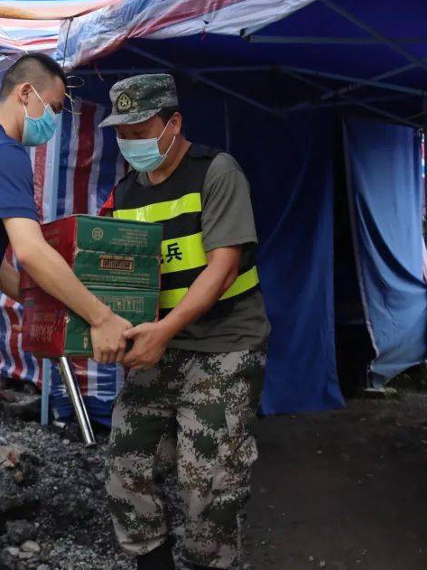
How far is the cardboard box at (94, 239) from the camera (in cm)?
254.1
